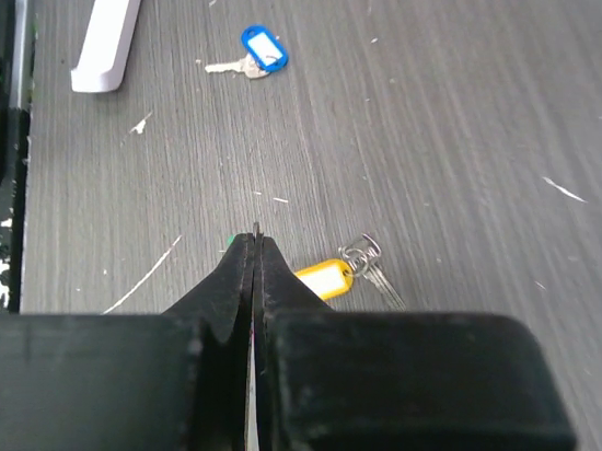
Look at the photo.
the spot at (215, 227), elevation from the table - 0.0 cm.
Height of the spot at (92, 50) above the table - 2.4 cm.
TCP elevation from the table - 13.4 cm.
